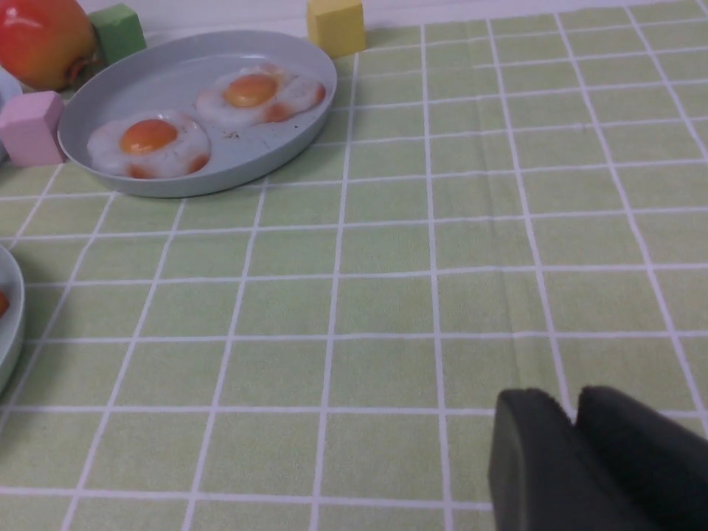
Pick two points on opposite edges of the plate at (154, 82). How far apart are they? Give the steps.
True span ≈ 18.6 cm
Opposite edges: (62, 148), (336, 82)
Span in pixels = sqrt((336 - 62)^2 + (148 - 82)^2) = 282 px
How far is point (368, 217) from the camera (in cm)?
36.4
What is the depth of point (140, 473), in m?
0.271
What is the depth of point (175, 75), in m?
0.507
